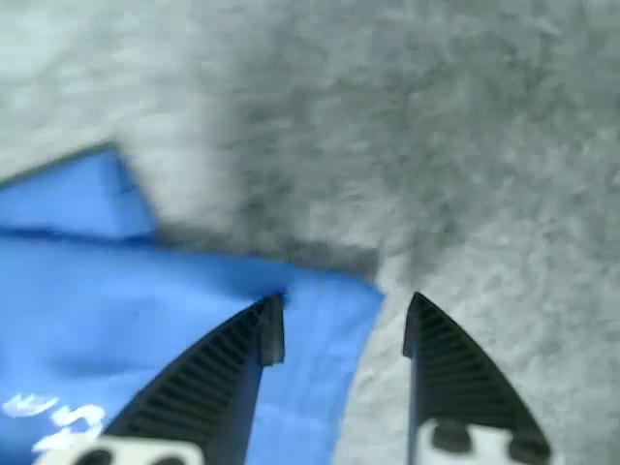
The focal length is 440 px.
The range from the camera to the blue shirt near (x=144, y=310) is 12 cm.
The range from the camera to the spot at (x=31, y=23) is 10 cm.
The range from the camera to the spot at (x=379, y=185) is 12 cm.
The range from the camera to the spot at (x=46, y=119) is 11 cm.
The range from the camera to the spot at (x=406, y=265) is 13 cm.
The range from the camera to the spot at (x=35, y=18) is 10 cm.
